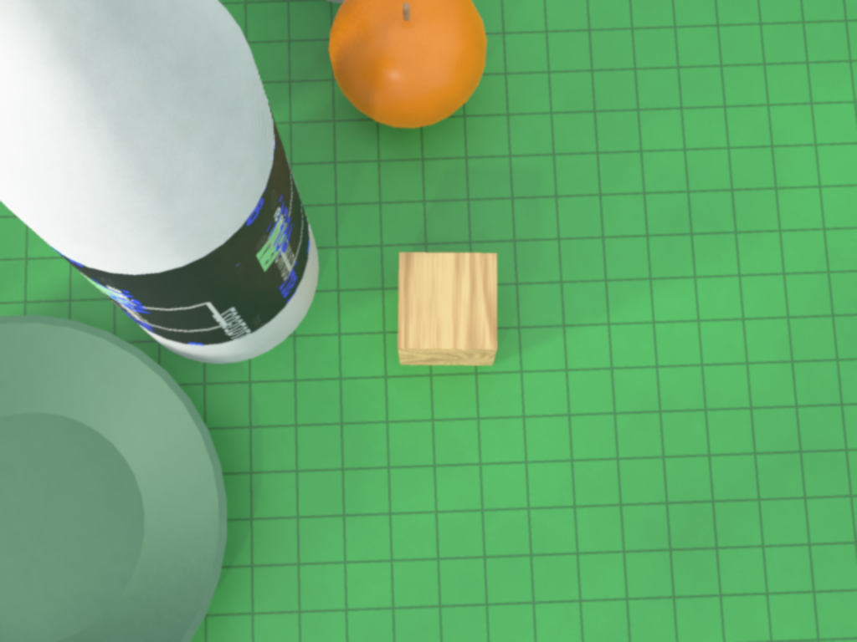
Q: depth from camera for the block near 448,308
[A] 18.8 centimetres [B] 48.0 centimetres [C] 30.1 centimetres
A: [B]
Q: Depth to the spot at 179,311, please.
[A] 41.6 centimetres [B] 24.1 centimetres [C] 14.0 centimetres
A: [A]
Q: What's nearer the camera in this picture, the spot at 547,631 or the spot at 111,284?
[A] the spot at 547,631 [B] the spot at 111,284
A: [B]
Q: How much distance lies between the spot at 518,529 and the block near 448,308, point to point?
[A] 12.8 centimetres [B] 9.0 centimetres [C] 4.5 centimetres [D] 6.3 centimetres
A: [B]
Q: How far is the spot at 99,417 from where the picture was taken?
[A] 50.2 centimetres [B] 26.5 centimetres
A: [A]
